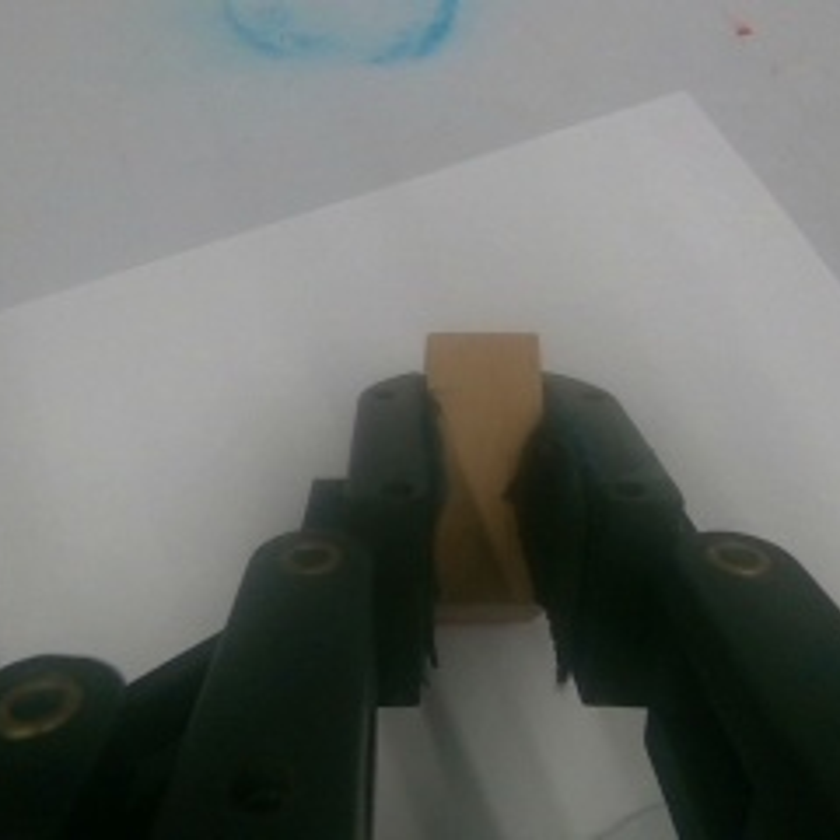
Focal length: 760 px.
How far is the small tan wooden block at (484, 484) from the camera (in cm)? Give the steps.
Actual span ≈ 3.6 cm
Edges: (484, 334), (484, 621)
Apparent span = 621 - 334 = 287 px
Distance from the camera = focal length · actual span / apparent span = 760 · 3.6 / 287 = 9.5 cm
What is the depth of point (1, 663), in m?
0.104
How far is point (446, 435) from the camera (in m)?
0.097
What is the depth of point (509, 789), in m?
0.101
